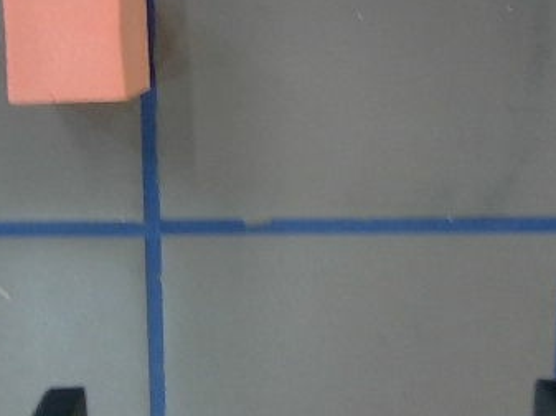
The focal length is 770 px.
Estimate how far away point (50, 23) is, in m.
0.375
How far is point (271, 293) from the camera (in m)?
0.452
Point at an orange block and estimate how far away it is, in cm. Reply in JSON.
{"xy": [75, 35], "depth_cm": 37.5}
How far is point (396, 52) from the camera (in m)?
0.426
